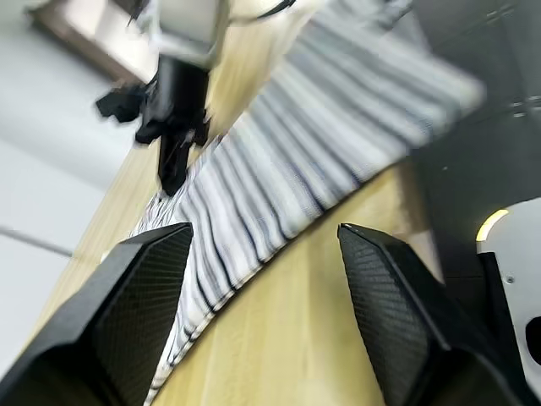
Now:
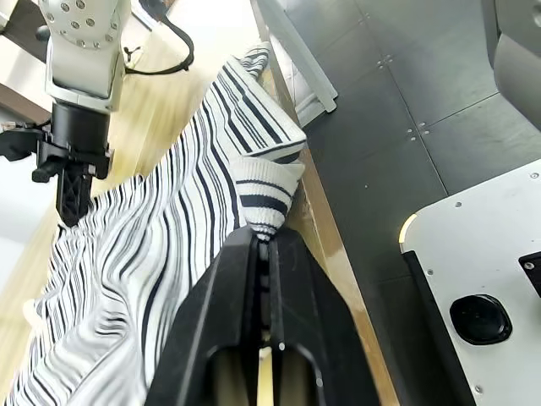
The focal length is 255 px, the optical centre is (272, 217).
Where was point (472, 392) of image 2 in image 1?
out of view
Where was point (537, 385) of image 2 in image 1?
out of view
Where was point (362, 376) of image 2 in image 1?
on the gripper
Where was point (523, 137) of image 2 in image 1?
out of view
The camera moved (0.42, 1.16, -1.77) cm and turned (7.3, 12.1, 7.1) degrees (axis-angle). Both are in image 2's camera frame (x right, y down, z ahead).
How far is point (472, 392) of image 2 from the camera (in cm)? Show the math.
Same point in image 1: out of view, so can't triangulate
Depth by eye ≈ 40.3 cm
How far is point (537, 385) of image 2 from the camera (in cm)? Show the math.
Same point in image 1: out of view, so can't triangulate
Depth by eye ≈ 35.6 cm
